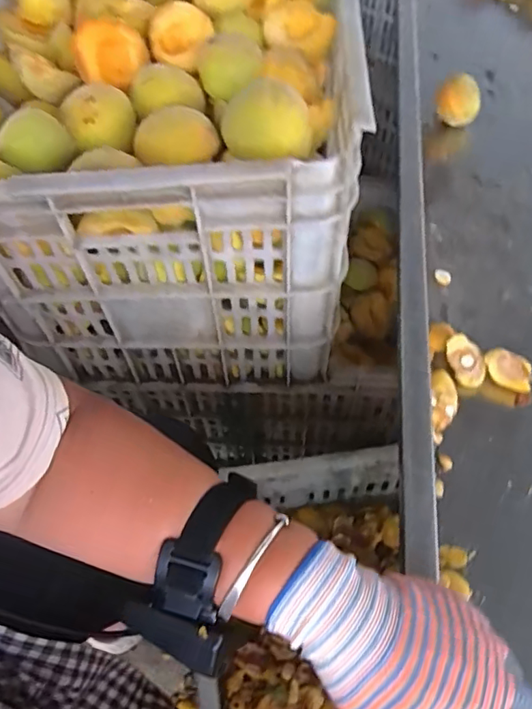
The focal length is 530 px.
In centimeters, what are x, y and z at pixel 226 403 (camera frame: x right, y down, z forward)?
(-5.2, 7.9, 73.9)

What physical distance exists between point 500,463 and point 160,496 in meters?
0.27

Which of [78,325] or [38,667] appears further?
[78,325]

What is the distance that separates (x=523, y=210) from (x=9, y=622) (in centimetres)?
63.9

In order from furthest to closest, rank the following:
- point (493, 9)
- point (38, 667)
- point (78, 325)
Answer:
1. point (493, 9)
2. point (78, 325)
3. point (38, 667)

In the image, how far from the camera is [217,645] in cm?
28.7

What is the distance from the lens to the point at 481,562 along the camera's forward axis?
0.37m

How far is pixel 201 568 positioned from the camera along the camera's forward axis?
27.9 cm

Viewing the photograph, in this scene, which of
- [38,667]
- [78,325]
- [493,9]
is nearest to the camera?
[38,667]

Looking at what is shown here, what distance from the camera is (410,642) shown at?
249mm

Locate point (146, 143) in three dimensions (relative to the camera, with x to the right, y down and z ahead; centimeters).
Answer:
(-9.4, -15.8, 48.6)

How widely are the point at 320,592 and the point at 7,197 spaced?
0.35 meters

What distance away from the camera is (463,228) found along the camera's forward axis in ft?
1.98

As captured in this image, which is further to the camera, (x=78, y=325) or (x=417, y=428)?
(x=78, y=325)

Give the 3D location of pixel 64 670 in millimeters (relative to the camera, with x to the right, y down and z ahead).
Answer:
(-159, 250, 380)

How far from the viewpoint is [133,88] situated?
51.7 centimetres

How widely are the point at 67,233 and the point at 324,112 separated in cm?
23.1

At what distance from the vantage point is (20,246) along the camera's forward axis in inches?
18.23

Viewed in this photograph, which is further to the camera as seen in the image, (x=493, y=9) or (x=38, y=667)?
(x=493, y=9)

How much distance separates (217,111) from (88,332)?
0.23 metres

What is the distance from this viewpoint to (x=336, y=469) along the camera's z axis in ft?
1.88

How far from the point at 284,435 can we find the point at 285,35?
47.0 cm

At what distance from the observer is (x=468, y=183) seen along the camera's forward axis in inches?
25.78
